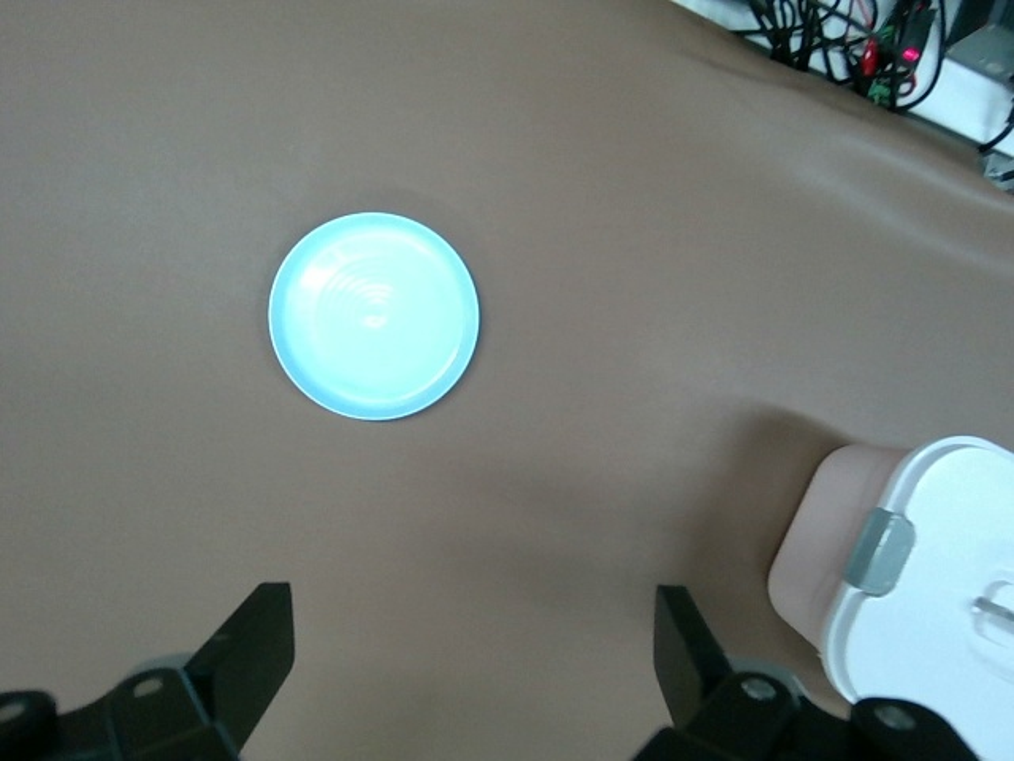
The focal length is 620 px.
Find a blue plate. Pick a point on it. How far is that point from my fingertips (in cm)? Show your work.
Where the fingertips would meet: at (473, 619), depth: about 16.4 cm
Blue plate: at (374, 305), depth: about 56.5 cm
Forward = object depth - fingertip depth = 56.5 - 16.4 = 40.1 cm
Right of the fingertips: about -11.6 cm
Down from the fingertips: about -13.7 cm
Distance = sqrt(forward^2 + right^2 + down^2) = sqrt(40.1^2 + (-11.6)^2 + (-13.7)^2) = 43.9 cm
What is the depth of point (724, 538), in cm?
62.3
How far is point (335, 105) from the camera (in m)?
0.557
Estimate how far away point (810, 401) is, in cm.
62.8
